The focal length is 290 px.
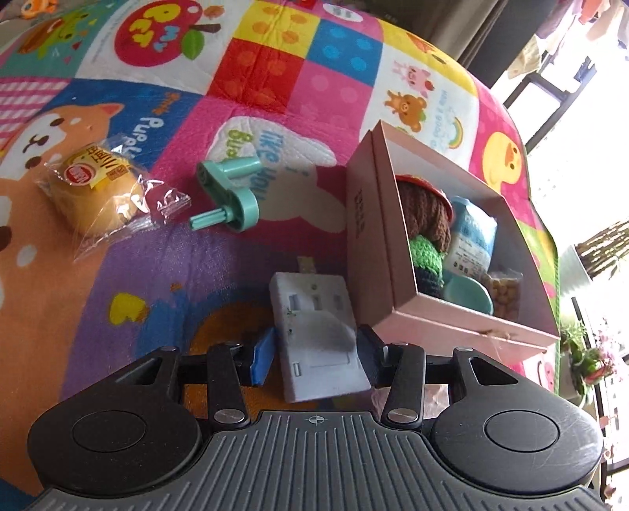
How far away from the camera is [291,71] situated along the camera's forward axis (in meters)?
0.316

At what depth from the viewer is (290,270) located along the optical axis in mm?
203

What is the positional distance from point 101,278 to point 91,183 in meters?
0.056

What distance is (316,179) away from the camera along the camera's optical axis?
27.2cm

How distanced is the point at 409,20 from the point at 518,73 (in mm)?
752

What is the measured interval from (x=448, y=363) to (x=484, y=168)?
0.469 m

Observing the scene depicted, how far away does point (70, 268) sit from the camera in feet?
0.434

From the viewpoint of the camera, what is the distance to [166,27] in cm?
25.4

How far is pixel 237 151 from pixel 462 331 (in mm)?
236

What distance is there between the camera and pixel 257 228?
21.1 cm

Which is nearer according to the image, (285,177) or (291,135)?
(285,177)

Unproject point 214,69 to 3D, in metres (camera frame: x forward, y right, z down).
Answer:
(0.290, -0.124, -0.232)

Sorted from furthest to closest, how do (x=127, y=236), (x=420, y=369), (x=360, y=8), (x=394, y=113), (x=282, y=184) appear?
(x=360, y=8) → (x=394, y=113) → (x=282, y=184) → (x=127, y=236) → (x=420, y=369)

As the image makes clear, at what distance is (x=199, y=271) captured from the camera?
6.83 inches

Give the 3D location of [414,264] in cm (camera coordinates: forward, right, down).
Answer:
(19.3, 6.8, 0.4)

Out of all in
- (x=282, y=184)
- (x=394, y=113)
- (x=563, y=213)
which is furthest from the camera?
(x=563, y=213)

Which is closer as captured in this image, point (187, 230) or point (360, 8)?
point (187, 230)

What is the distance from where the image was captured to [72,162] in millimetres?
132

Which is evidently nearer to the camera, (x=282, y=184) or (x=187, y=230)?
(x=187, y=230)

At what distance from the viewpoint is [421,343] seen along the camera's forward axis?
0.581 ft

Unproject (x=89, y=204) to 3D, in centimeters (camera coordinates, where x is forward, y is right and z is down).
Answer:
(12.7, -12.6, -3.1)

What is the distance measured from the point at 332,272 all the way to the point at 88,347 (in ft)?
0.561

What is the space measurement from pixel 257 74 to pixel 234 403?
361mm
